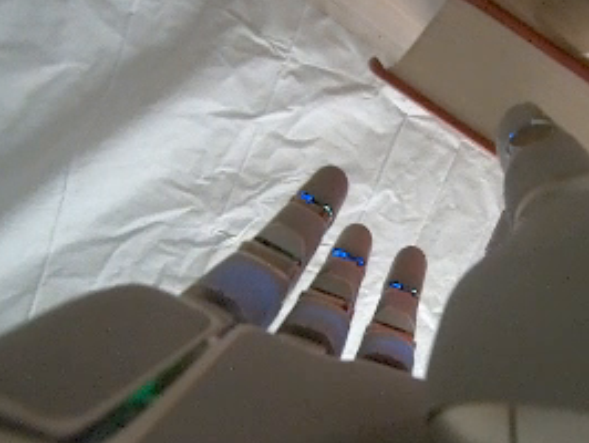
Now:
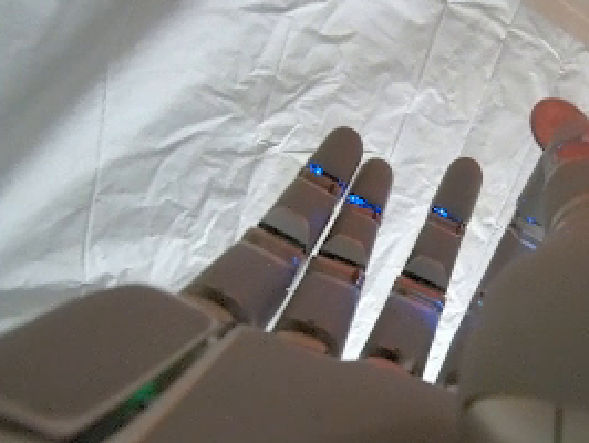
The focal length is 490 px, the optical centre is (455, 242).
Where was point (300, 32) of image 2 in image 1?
[265, 136]
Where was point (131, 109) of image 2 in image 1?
[90, 199]
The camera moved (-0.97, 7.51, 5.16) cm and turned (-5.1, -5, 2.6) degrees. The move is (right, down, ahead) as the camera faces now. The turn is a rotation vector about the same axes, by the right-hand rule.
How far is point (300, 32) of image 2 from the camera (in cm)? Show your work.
In image 1: (265, 136)
Lens distortion: small, but non-square pixels can throw off triangulation
Estimated depth ≈ 71.6 cm
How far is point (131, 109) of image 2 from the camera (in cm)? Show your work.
In image 1: (90, 199)
Lens distortion: small, but non-square pixels can throw off triangulation
Estimated depth ≈ 70.5 cm
